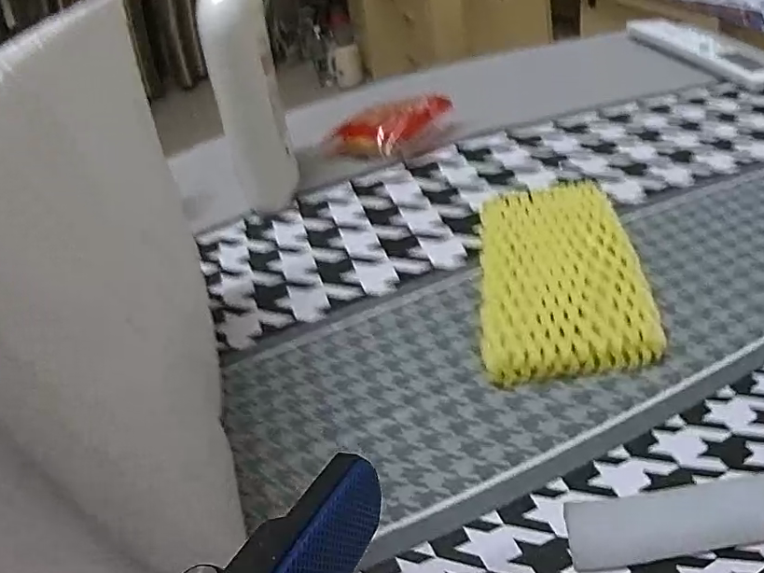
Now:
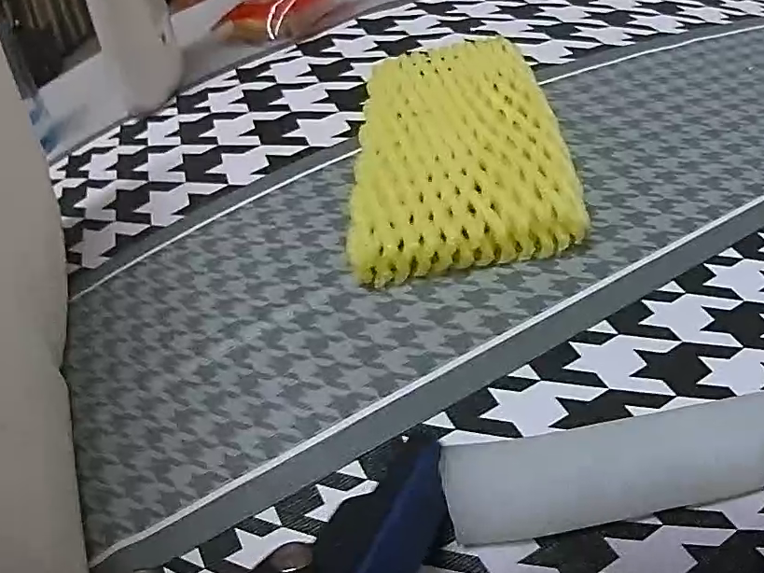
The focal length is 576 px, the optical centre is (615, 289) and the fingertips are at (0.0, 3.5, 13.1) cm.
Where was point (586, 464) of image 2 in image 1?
[665, 516]
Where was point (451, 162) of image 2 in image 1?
[558, 291]
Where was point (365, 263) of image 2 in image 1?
[497, 368]
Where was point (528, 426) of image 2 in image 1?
[622, 490]
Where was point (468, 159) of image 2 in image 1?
[572, 288]
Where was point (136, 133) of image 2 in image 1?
[263, 231]
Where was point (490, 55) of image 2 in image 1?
[581, 198]
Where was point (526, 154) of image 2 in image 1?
[617, 287]
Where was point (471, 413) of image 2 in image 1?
[581, 480]
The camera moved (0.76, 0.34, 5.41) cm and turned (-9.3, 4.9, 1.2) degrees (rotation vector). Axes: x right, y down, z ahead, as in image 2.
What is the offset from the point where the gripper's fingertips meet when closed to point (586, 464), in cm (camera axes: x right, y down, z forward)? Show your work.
Same point in image 1: (665, 516)
Lens distortion: too large to triangulate
Depth by eye ≈ 11.5 cm
Right of the camera = (x - centre x) * depth / focal length = (586 - 615) * 11.5 / 576 = -0.6 cm
Down from the camera = (y - centre y) * depth / focal length = (464 - 289) * 11.5 / 576 = 3.5 cm
Offset = (right, down, depth) - fingertips = (-0.6, 3.5, 11.5) - (0.0, 3.5, 13.1) = (-0.6, 0.0, -1.6) cm
Would the fingertips close on that exact spot? yes
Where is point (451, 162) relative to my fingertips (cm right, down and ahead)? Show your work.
Same point in image 1: (558, 291)
Lens distortion: too large to triangulate
Depth by eye ≈ 15.9 cm
Right of the camera ≈ -4.8 cm
Down from the camera ≈ -3.7 cm
Offset = (right, down, depth) - fingertips = (-4.8, -3.7, 15.9) - (0.0, 3.5, 13.1) = (-4.8, -7.2, 2.8) cm
Would the fingertips close on that exact spot? no
